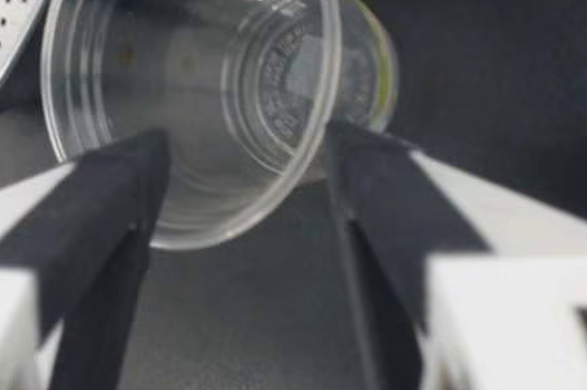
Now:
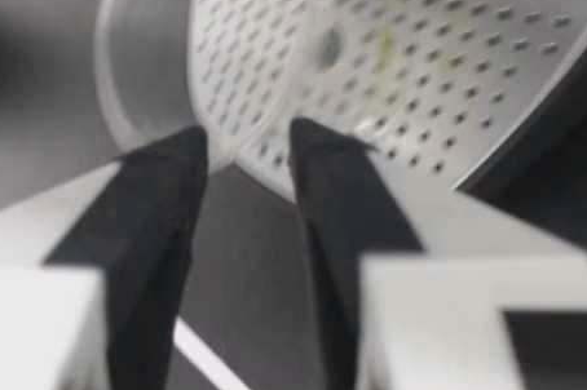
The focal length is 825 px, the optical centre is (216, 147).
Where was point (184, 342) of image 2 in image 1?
out of view
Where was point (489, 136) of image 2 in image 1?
[27, 10]
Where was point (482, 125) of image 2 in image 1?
[22, 2]
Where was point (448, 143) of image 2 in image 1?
[3, 24]
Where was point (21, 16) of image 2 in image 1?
out of view
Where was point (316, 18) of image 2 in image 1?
out of view
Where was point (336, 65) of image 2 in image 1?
out of view
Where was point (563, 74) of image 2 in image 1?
out of view
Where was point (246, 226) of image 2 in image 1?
out of view
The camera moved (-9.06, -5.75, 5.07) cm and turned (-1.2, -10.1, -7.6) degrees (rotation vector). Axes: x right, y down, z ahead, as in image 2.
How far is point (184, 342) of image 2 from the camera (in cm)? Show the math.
Match in image 1: out of view, so can't triangulate
Estimated depth ≈ 37.4 cm
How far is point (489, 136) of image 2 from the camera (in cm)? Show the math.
Match in image 1: (27, 10)
Lens distortion: small
Corrected for the turn = (27, 10) rotated by (1.2, 10.1, 7.6) degrees = (195, -18)
Disparity in x = 195 − 489 = -294 px
Pixels from centre = 195 − 216 = -21 px
Depth = (focal length × move right − pixels from centre × move ahead) / disparity = (825 × (-9.06) − (-21) × 5.07) / (-294) = (-7474.5 − (-106.47)) / (-294) = -7368.03 / (-294) = 25.1 cm
